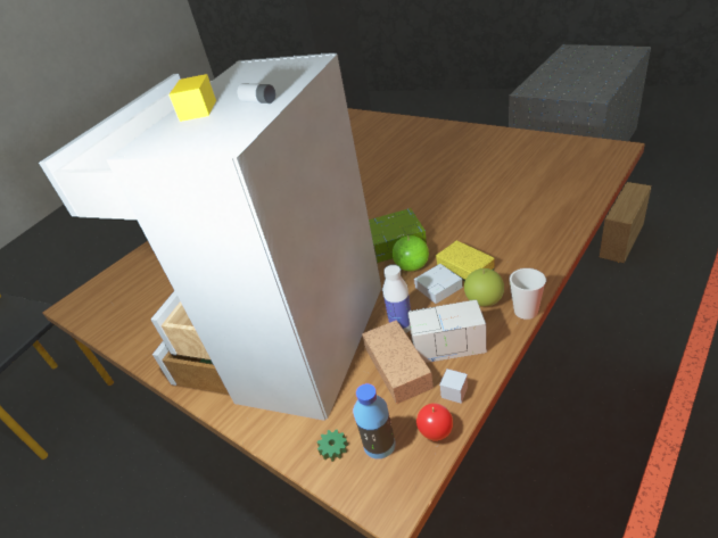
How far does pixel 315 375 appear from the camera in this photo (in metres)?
0.87

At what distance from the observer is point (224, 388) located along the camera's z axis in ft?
3.26

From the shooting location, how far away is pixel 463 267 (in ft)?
3.71

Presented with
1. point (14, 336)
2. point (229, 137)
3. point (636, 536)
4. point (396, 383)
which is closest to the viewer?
point (636, 536)

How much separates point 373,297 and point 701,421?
4.416 ft

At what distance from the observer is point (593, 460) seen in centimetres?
169.4

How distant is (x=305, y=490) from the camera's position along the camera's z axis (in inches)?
32.90

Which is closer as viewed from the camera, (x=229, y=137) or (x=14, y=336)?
(x=229, y=137)

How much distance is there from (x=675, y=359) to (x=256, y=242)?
1.86 meters

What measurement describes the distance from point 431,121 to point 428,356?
1.10 metres

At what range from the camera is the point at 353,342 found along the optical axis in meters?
1.03

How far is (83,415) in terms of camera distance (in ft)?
7.28

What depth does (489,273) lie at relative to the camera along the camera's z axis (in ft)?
3.43

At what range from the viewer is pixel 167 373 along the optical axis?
1.02 meters

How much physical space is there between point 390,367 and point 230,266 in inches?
14.33

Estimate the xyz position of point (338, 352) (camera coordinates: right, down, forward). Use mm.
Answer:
(-38, 154, 956)

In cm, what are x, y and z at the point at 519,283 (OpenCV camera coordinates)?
(32.3, 3.0, 103.6)

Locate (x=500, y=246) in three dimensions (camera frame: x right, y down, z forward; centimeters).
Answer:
(33.5, -5.4, 122.5)

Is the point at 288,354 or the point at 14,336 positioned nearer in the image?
the point at 288,354

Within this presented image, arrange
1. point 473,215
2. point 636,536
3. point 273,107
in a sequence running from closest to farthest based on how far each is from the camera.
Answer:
point 636,536, point 273,107, point 473,215

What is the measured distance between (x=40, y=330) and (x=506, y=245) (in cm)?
177.9

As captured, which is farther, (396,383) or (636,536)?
(396,383)

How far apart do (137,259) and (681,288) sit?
2.14m
